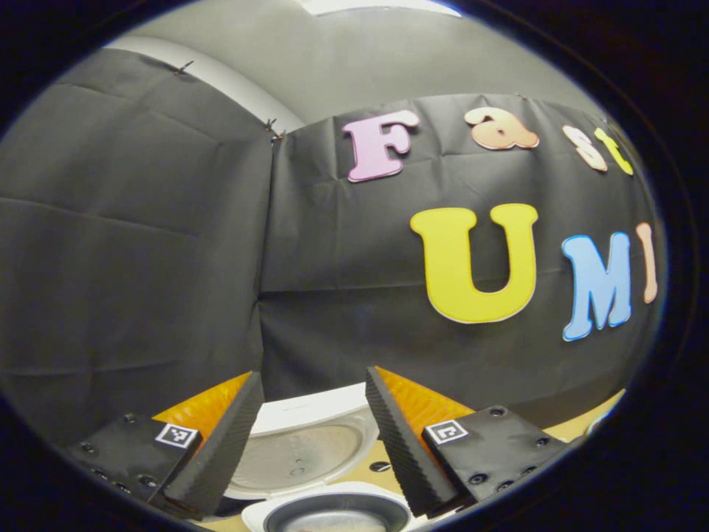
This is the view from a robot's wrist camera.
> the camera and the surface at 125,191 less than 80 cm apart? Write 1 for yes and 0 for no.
1
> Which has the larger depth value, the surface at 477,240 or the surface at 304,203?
the surface at 304,203
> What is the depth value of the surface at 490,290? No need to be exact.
52 cm
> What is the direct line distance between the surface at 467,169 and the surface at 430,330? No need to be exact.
52 cm
